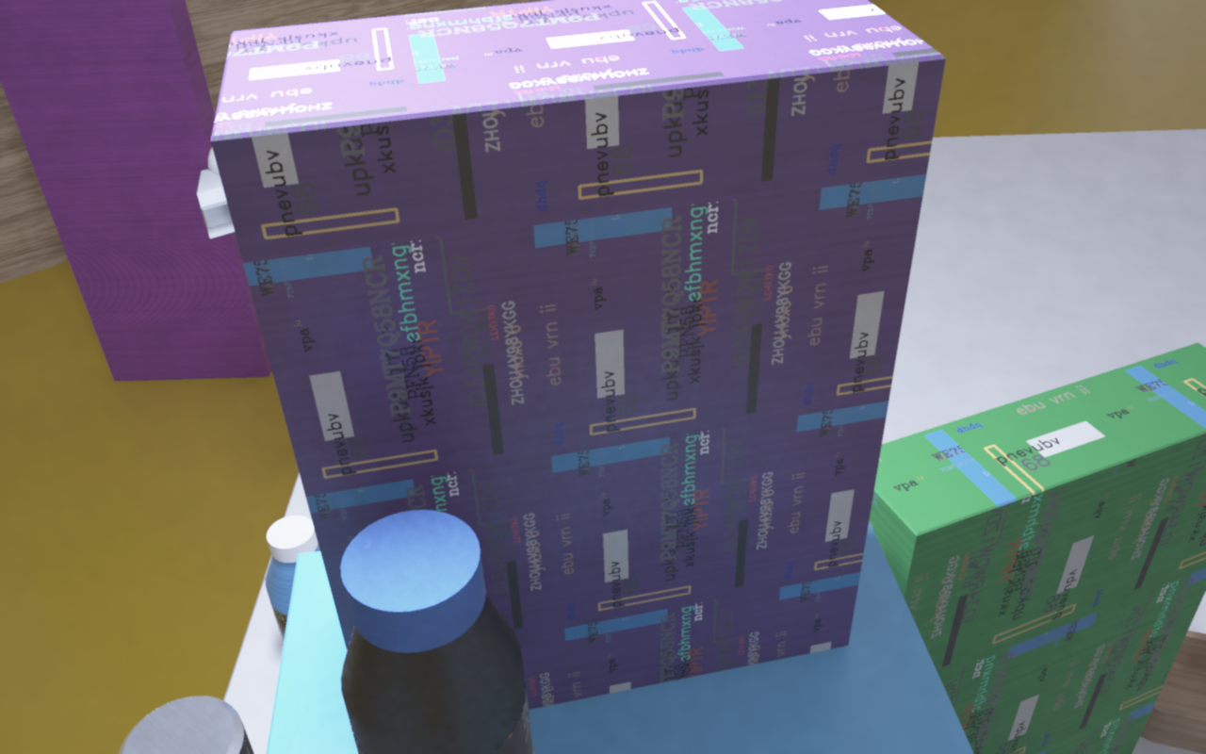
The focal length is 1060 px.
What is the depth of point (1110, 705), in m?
0.621
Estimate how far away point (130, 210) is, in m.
1.853
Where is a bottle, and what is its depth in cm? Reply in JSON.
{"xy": [429, 644], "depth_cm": 22.5}
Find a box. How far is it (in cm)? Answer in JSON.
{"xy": [593, 304], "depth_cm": 25.4}
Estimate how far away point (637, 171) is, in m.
0.236
